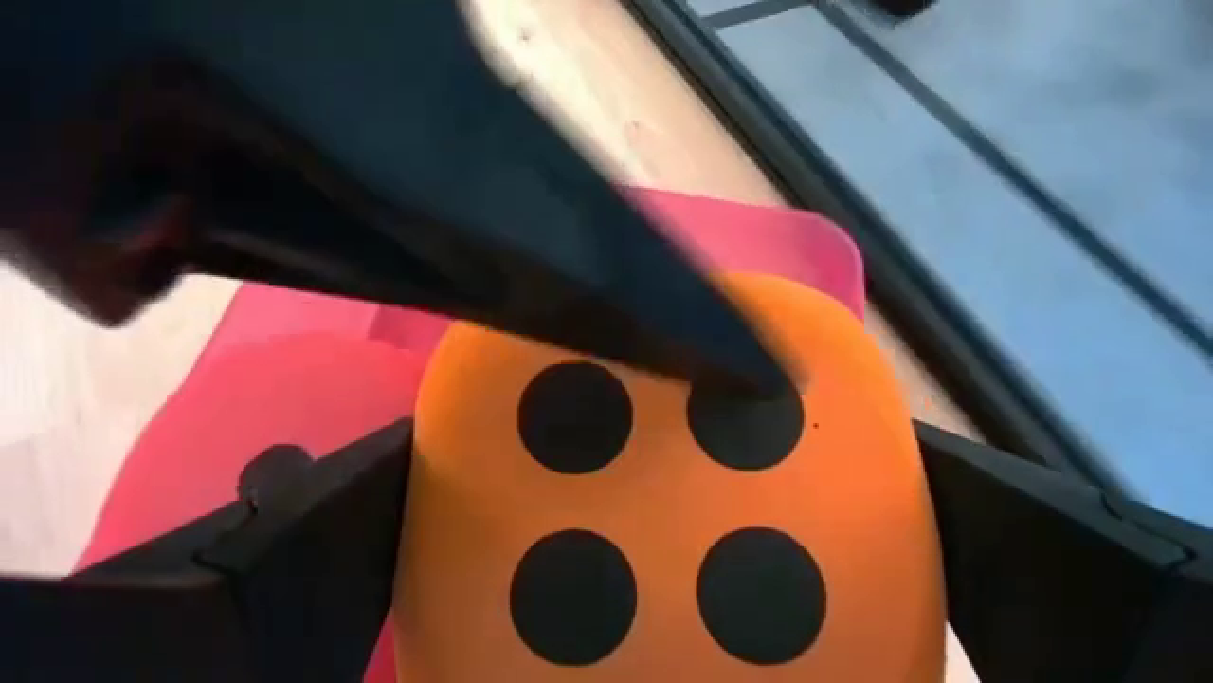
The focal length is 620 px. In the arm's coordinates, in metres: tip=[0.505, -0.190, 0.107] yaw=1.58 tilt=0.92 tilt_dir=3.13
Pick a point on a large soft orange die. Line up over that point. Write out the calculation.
Large soft orange die: at (671, 532)
Spot straight below the gripper: (663, 447)
Error right in the picture ~ -0.001 m
Error up in the picture ~ -0.018 m
Picture right, in the arm's axes = (cos(yaw), sin(yaw)) = (cos(1.58), sin(1.58)) = (-0.009, 1.000)
Picture up, in the arm's axes = (-sin(yaw), cos(yaw)) = (-1.000, -0.009)
Move = error right * picture right + error up * picture up = -0.001 * (-0.009, 1.000) + (-0.018) * (-1.000, -0.009) = (0.018, -0.001) m
New position = tip + move = (0.505, -0.190) + (0.018, -0.001) = (0.523, -0.191) m
Distance to move = sqrt(0.018**2 + (-0.001)**2) = 0.018 m
Already lined up (within 0.02 m)? 0.018 < 0.02, so yes
